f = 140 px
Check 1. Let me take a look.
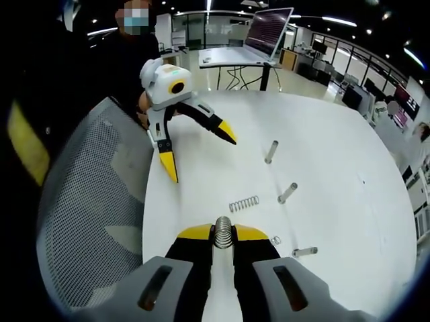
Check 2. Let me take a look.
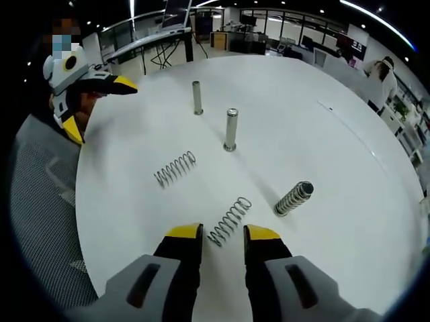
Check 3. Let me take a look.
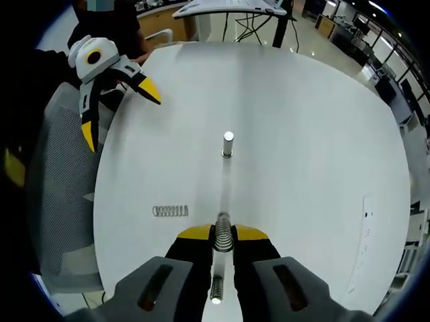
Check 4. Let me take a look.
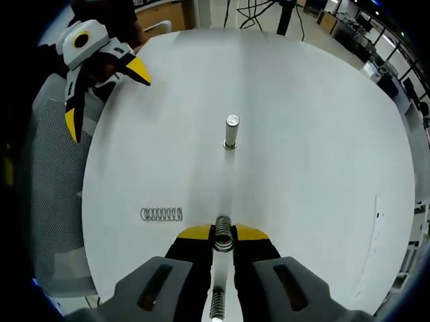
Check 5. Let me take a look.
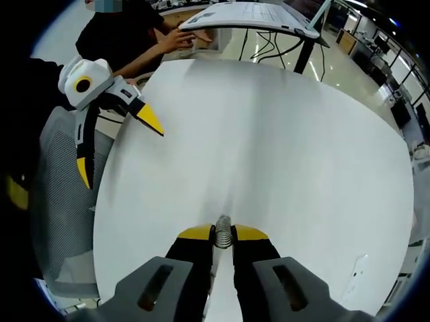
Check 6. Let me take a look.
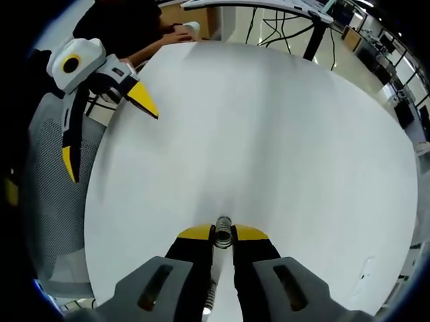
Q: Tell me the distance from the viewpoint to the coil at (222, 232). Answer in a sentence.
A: Seen from the camera, the coil at (222, 232) lies at a depth of 10.7 centimeters.
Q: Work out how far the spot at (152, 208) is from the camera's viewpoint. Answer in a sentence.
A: The spot at (152, 208) lies at roughly 16.6 centimeters from the camera.
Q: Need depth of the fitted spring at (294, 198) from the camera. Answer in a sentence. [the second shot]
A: The distance between the lens and the fitted spring at (294, 198) is 10.3 centimeters.
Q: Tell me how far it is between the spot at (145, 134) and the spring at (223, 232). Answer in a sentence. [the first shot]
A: Between the spot at (145, 134) and the spring at (223, 232), the distance is 30.6 centimeters.
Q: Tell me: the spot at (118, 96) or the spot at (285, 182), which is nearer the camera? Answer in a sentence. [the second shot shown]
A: The nearer to the camera, of the spot at (118, 96) and the spot at (285, 182), is the spot at (285, 182).
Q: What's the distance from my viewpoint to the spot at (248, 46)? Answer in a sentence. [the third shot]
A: The range from the camera to the spot at (248, 46) is 30.7 centimeters.
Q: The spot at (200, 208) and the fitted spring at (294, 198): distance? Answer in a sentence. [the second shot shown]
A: The direct distance between the spot at (200, 208) and the fitted spring at (294, 198) works out to 9.1 centimeters.
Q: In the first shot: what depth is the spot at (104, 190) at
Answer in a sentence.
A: The camera is separated from the spot at (104, 190) by 18.4 centimeters.
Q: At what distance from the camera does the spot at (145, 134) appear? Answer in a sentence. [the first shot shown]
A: From the lens, the spot at (145, 134) is about 31.4 centimeters away.
